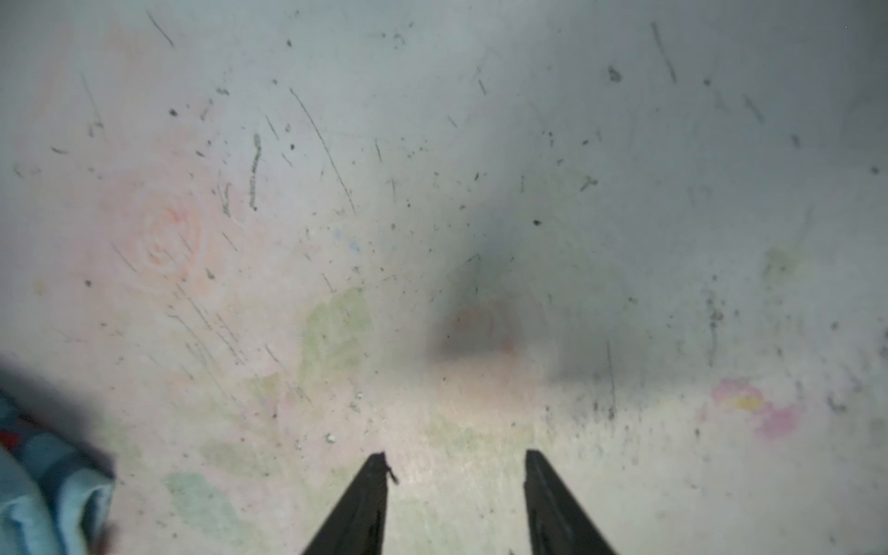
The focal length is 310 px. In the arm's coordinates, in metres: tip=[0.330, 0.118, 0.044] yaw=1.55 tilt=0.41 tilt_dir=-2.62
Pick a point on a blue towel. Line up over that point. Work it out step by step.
Blue towel: pixel (81, 480)
Going straight down, the gripper lands at: (467, 413)
Error right in the picture: about -0.200 m
Error up in the picture: about -0.052 m
Picture right, in the arm's axes = (cos(yaw), sin(yaw)) = (cos(1.55), sin(1.55)) = (0.021, 1.000)
Picture up, in the arm's axes = (-sin(yaw), cos(yaw)) = (-1.000, 0.021)
Move = error right * picture right + error up * picture up = -0.200 * (0.021, 1.000) + (-0.052) * (-1.000, 0.021) = (0.048, -0.201) m
Goal = tip + move = (0.330, 0.118) + (0.048, -0.201) = (0.378, -0.083) m
Distance to move = sqrt(0.048^2 + (-0.201)^2) = 0.207 m
Lined up already (within 0.02 m)? 0.207 >= 0.02, so no
